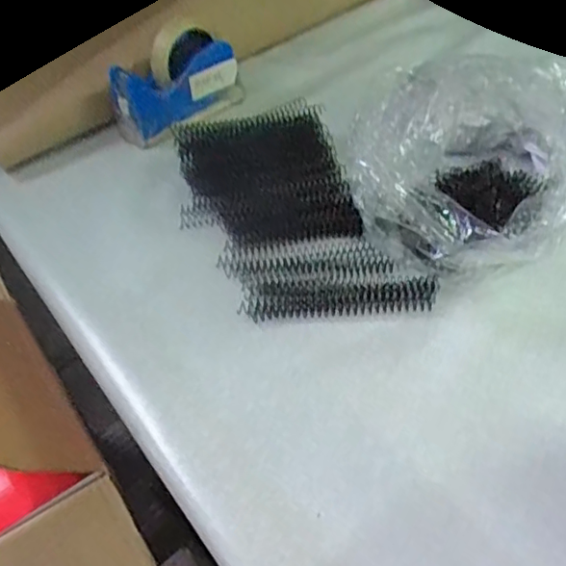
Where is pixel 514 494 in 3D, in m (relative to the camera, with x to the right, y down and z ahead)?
(0.154, 0.140, 0.395)

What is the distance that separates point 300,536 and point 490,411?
0.166m

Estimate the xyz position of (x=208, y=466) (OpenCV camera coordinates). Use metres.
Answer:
(-0.053, 0.130, 0.421)

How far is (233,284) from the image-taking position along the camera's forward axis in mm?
539

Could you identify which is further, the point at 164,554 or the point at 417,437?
the point at 164,554

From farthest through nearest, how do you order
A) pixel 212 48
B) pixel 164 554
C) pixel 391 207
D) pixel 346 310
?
pixel 164 554 > pixel 212 48 > pixel 346 310 > pixel 391 207

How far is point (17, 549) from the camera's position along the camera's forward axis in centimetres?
52.8

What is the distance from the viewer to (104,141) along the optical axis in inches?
27.91

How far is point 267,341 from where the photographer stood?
0.500 meters

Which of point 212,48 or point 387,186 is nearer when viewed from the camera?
point 387,186

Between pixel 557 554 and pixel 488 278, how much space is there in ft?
0.791

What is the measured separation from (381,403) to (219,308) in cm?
15.9

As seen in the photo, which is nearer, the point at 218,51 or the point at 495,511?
the point at 495,511

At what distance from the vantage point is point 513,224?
50.0 centimetres

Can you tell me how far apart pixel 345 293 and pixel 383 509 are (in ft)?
0.663

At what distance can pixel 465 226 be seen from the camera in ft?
1.415

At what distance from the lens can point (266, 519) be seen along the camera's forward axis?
0.394 meters

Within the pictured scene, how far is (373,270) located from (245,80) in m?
0.367

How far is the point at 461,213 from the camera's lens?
0.436 m

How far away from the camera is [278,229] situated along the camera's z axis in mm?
605

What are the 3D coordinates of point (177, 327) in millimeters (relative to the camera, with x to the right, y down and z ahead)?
(-87, 37, 490)

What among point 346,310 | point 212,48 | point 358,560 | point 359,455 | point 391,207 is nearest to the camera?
point 358,560

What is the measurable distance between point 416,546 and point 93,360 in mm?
300
